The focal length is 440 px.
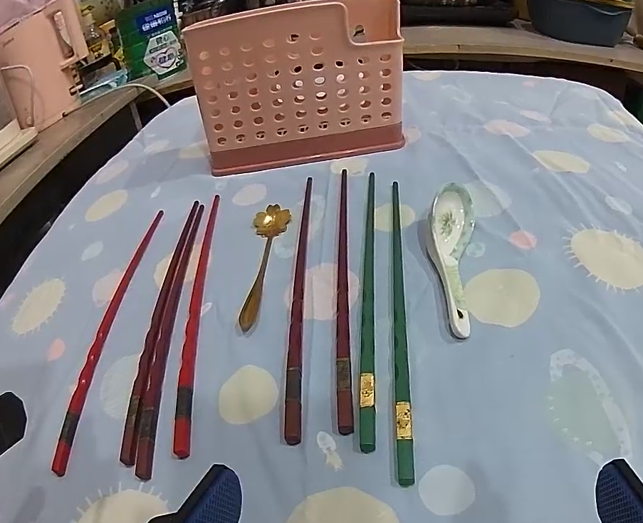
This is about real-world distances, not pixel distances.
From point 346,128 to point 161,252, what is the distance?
191 mm

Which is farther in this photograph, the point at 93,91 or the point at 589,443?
the point at 93,91

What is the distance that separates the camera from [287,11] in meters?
0.32

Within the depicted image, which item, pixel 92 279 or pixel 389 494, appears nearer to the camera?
pixel 389 494

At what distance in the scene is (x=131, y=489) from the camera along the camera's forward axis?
7.41 inches

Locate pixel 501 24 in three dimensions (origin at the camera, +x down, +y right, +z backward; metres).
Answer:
(-0.544, 0.354, -0.820)

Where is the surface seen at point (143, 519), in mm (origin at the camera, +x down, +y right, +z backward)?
(116, -93, -174)

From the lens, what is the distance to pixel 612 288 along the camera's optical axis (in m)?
0.23

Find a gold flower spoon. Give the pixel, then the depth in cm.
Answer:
[263, 266], 29.9 cm

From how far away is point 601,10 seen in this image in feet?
2.06

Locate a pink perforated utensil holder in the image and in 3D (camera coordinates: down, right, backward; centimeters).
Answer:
[297, 88], at (-15.0, -2.7, -36.5)

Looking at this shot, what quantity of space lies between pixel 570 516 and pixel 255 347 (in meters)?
0.18

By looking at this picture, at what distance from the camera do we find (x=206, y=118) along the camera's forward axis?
38.4cm

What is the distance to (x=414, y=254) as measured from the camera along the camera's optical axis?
0.28 meters

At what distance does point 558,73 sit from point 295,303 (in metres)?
0.74

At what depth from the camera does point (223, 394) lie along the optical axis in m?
0.22

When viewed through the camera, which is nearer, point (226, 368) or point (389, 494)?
point (389, 494)

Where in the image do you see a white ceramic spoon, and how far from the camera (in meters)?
[451,256], 0.270 meters

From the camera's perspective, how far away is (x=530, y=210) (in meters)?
0.30

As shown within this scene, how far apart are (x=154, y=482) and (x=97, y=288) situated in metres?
0.18
